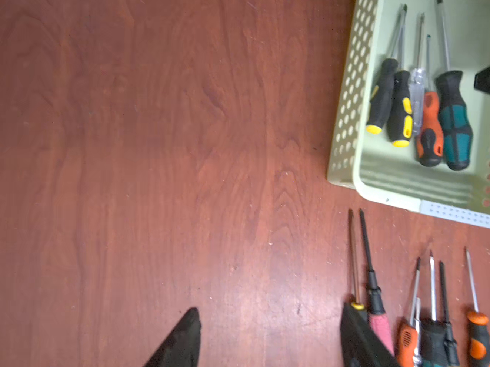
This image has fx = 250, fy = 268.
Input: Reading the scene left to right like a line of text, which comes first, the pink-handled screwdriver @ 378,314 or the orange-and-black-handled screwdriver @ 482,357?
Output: The pink-handled screwdriver
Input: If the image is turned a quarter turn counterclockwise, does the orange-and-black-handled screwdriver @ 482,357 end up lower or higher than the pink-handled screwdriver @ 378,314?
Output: Higher
